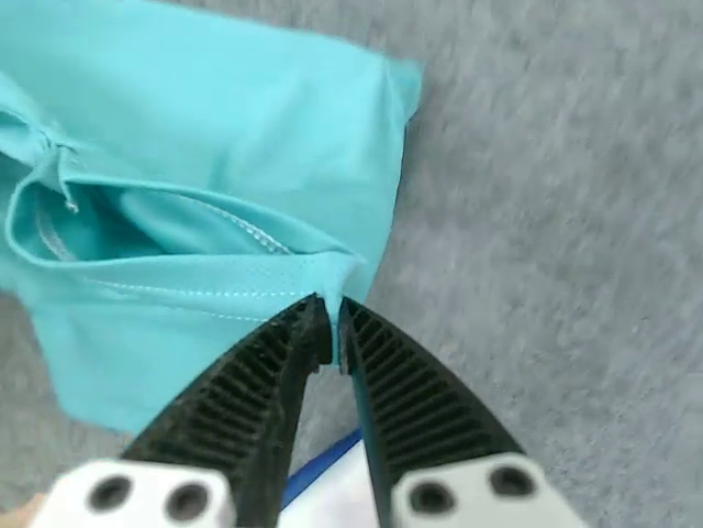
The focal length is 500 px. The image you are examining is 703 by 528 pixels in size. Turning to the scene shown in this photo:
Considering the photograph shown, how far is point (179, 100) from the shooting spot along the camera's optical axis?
0.247m

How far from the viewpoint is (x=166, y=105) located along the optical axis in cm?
24.6

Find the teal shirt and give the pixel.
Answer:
[199,187]

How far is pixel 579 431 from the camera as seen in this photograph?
320 mm

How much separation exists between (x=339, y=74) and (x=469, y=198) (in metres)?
0.098

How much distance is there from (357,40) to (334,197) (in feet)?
0.272

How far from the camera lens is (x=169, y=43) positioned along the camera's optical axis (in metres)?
0.243

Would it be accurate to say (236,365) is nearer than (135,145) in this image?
Yes

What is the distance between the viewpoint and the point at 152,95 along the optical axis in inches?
9.65

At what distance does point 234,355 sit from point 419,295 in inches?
7.52

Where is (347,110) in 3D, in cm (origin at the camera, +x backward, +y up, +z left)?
(-25.1, 7.3, -0.1)

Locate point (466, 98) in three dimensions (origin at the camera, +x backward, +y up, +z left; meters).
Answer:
(-0.271, 0.085, -0.065)

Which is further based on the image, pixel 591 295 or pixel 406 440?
pixel 591 295

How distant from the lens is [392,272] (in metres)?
0.283

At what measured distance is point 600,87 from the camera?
0.282m

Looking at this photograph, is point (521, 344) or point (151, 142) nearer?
point (151, 142)

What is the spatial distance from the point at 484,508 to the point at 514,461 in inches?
0.41

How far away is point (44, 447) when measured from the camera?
0.895 feet
